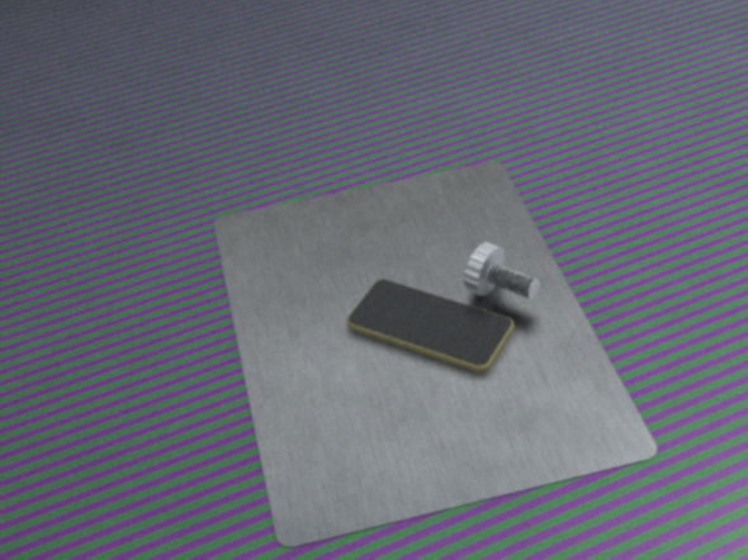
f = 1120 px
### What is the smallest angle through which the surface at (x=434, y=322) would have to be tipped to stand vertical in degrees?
90°

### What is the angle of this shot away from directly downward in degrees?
48°

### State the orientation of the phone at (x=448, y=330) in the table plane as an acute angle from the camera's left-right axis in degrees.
29°

